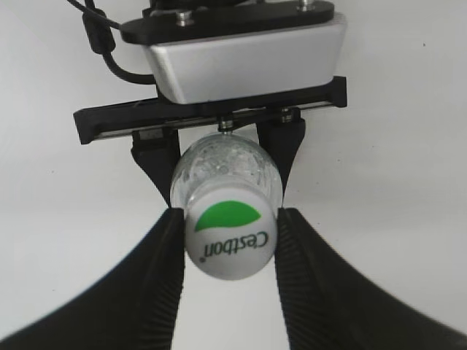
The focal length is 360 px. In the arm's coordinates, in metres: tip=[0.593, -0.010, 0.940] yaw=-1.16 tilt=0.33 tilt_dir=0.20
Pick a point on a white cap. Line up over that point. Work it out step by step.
White cap: pixel (230, 233)
Where the gripper would land: (231, 236)
Offset right in the image: about -0.001 m
Offset up in the image: about 0.005 m
Image right, in the arm's axes = (cos(yaw), sin(yaw)) = (cos(-1.16), sin(-1.16)) = (0.399, -0.917)
Image up, in the arm's axes = (-sin(yaw), cos(yaw)) = (0.917, 0.399)
Move = offset right * image right + offset up * image up = -0.001 * (0.399, -0.917) + 0.005 * (0.917, 0.399) = (0.004, 0.003) m
New position = tip + move = (0.593, -0.010) + (0.004, 0.003) = (0.597, -0.007) m
Distance to move = sqrt(0.004^2 + 0.003^2) = 0.005 m
Lined up before moving (within 0.02 m)? 0.005 < 0.02, so yes
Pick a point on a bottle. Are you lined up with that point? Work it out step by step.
Bottle: pixel (226, 181)
Where the gripper would land: (231, 236)
Offset right in the image: about -0.001 m
Offset up in the image: about 0.019 m
Image right, in the arm's axes = (cos(yaw), sin(yaw)) = (cos(-1.16), sin(-1.16)) = (0.399, -0.917)
Image up, in the arm's axes = (-sin(yaw), cos(yaw)) = (0.917, 0.399)
Move = offset right * image right + offset up * image up = -0.001 * (0.399, -0.917) + 0.019 * (0.917, 0.399) = (0.017, 0.008) m
New position = tip + move = (0.593, -0.010) + (0.017, 0.008) = (0.610, -0.002) m
Distance to move = sqrt(0.017^2 + 0.008^2) = 0.019 m
Lined up (within 0.02 m)? 0.019 < 0.02, so yes
